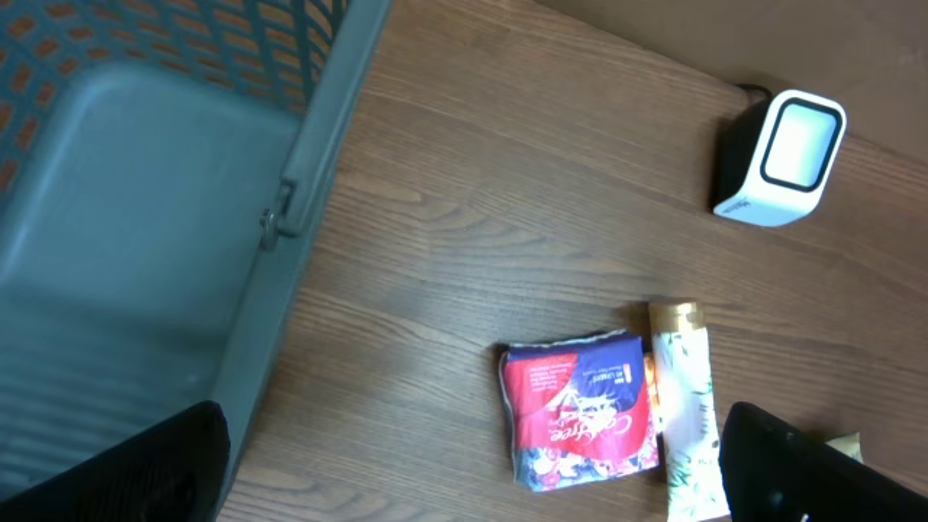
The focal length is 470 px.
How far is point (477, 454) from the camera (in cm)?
44.8
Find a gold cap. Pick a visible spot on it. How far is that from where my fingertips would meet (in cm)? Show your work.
Where the fingertips would meet: at (461, 429), depth ≈ 9.5 cm
Gold cap: at (674, 316), depth ≈ 44.0 cm
Ahead = object depth − fingertip depth = 44.0 − 9.5 = 34.5 cm
Right of the fingertips ≈ 19.6 cm
Down from the fingertips ≈ 1.7 cm
Total distance = √(ahead² + right² + down²) = √(34.5² + 19.6² + 1.7²) = 39.7 cm
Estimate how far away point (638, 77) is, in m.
0.53
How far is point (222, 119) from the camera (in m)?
0.42
